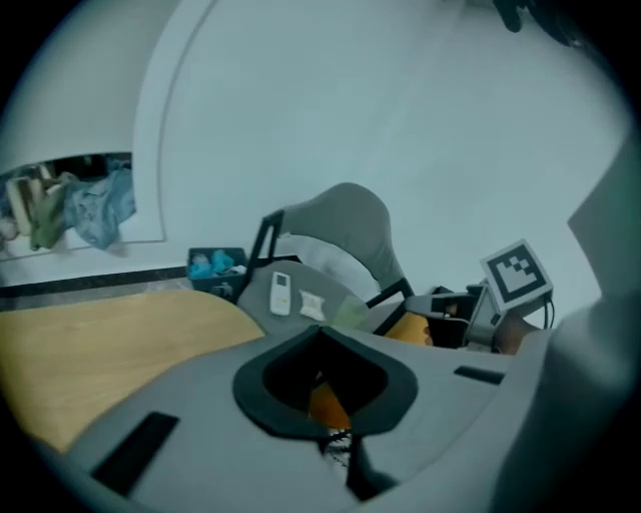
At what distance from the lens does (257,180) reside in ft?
2.042

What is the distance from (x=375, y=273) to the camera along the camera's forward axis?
60.7 centimetres

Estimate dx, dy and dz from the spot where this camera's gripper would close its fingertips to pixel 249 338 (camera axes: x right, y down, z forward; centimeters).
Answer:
(-15.8, 13.0, 18.0)

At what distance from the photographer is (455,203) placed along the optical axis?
0.559m

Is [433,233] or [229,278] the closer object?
[229,278]

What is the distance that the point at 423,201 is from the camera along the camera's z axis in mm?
660

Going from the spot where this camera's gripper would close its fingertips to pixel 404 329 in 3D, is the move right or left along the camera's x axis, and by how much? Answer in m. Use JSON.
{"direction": "right", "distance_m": 0.282}

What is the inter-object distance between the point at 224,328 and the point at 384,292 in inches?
20.95

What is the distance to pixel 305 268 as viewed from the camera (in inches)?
23.66

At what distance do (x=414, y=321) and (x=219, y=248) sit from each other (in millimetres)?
873

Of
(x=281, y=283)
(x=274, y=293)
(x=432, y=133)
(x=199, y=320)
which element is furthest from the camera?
(x=432, y=133)

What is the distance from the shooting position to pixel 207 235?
0.642 m

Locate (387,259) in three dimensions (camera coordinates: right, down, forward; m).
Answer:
(0.274, 0.018, 0.574)

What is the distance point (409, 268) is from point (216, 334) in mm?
858

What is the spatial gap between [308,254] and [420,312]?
96.4 cm

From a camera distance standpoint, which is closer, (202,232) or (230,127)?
(230,127)

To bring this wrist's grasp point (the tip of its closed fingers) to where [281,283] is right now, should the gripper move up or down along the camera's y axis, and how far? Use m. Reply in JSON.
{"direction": "down", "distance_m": 0.034}

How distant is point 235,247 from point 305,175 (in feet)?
1.693

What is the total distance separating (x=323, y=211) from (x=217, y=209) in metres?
0.477

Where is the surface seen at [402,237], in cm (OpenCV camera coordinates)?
(45.1, -9.0, 75.4)

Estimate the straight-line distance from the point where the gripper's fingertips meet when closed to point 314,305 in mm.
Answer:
331

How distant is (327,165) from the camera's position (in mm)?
770

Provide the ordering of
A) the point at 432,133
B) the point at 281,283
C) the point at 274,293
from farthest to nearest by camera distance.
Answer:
the point at 432,133, the point at 281,283, the point at 274,293

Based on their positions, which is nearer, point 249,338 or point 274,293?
point 249,338

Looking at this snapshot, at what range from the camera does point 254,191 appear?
2.130 feet

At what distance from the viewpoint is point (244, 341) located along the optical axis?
0.280 meters

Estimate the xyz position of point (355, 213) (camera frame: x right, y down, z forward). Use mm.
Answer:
(150, -167, 601)
